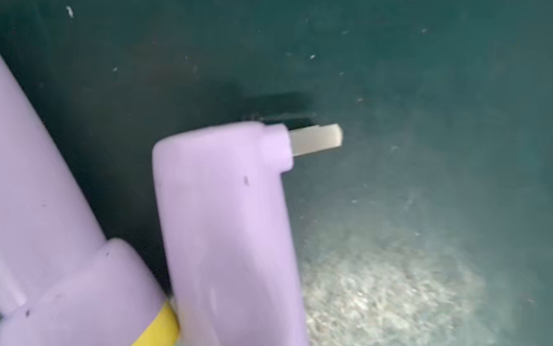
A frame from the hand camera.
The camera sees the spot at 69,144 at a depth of 13.3 cm.
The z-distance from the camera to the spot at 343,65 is 14.0 cm.
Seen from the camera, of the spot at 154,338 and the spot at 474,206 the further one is the spot at 474,206.
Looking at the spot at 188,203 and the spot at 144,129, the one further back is the spot at 144,129.
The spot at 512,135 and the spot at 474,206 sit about 2.4 cm from each other.
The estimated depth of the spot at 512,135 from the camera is 15.0 cm.
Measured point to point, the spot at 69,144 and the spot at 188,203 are 5.6 cm apart.
